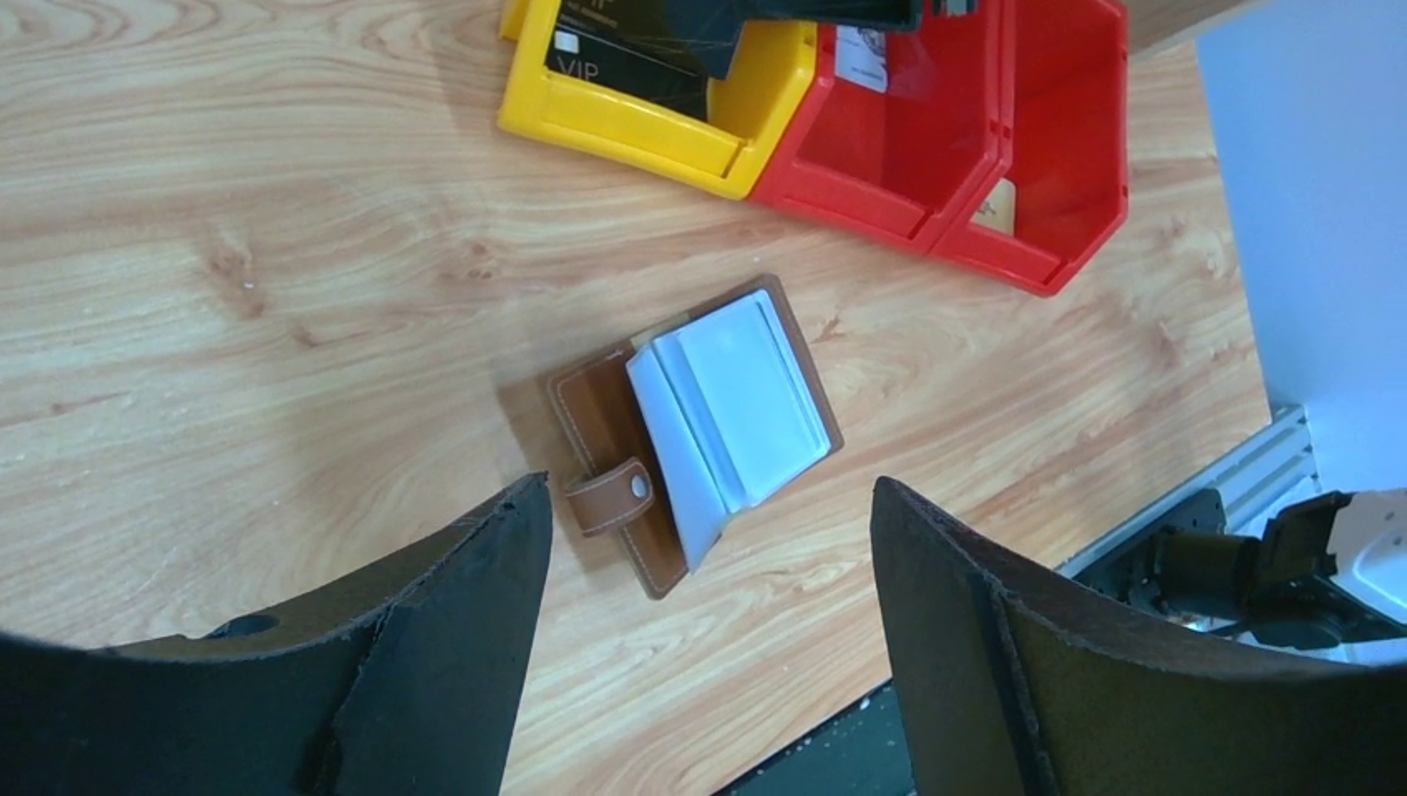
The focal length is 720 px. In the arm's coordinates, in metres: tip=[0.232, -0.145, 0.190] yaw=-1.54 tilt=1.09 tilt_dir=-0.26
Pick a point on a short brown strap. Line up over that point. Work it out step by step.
Short brown strap: pixel (613, 493)
Going straight down, the gripper lands at: (501, 488)
Offset right in the image ~ 0.031 m
Offset up in the image ~ -0.001 m
Image right, in the arm's axes = (cos(yaw), sin(yaw)) = (cos(-1.54), sin(-1.54)) = (0.031, -1.000)
Image up, in the arm's axes = (-sin(yaw), cos(yaw)) = (1.000, 0.031)
Move = offset right * image right + offset up * image up = 0.031 * (0.031, -1.000) + (-0.001) * (1.000, 0.031) = (0.000, -0.031) m
Target = tip + move = (0.232, -0.145) + (0.000, -0.031) = (0.232, -0.176) m
Distance to move = sqrt(0.000**2 + (-0.031)**2) = 0.031 m
Lined up to begin with (within 0.02 m)? 0.031 >= 0.02, so no
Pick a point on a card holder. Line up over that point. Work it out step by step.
Card holder: pixel (696, 436)
Going straight down, the gripper lands at: (501, 488)
Offset right in the image ~ 0.088 m
Offset up in the image ~ 0.026 m
Image right, in the arm's axes = (cos(yaw), sin(yaw)) = (cos(-1.54), sin(-1.54)) = (0.031, -1.000)
Image up, in the arm's axes = (-sin(yaw), cos(yaw)) = (1.000, 0.031)
Move = offset right * image right + offset up * image up = 0.088 * (0.031, -1.000) + 0.026 * (1.000, 0.031) = (0.029, -0.087) m
Target = tip + move = (0.232, -0.145) + (0.029, -0.087) = (0.261, -0.232) m
Distance to move = sqrt(0.029**2 + (-0.087)**2) = 0.092 m
Lined up to begin with (within 0.02 m)? 0.092 >= 0.02, so no
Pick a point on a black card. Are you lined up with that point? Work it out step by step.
Black card: pixel (619, 62)
Going straight down, the gripper lands at: (501, 488)
Offset right in the image ~ 0.043 m
Offset up in the image ~ 0.205 m
Image right, in the arm's axes = (cos(yaw), sin(yaw)) = (cos(-1.54), sin(-1.54)) = (0.031, -1.000)
Image up, in the arm's axes = (-sin(yaw), cos(yaw)) = (1.000, 0.031)
Move = offset right * image right + offset up * image up = 0.043 * (0.031, -1.000) + 0.205 * (1.000, 0.031) = (0.206, -0.037) m
Target = tip + move = (0.232, -0.145) + (0.206, -0.037) = (0.438, -0.182) m
Distance to move = sqrt(0.206**2 + (-0.037)**2) = 0.209 m
Lined up (within 0.02 m)? 0.209 >= 0.02, so no
